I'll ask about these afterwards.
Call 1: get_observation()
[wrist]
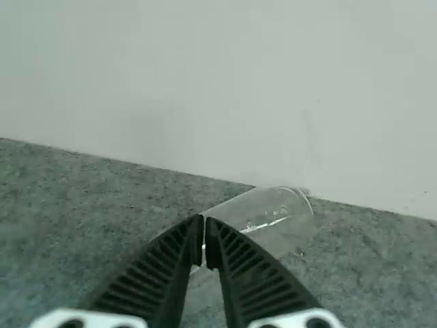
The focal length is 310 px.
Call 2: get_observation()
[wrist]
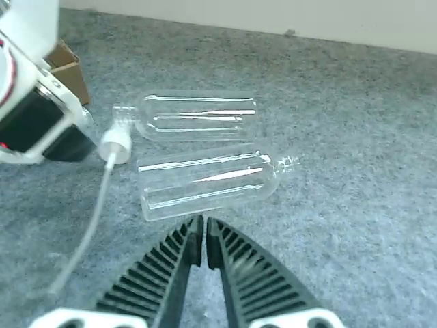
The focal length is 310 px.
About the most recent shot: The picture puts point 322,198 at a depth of 22.9 cm.
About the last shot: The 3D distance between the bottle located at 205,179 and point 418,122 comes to 21.4 cm.
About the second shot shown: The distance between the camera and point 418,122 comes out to 29.4 cm.
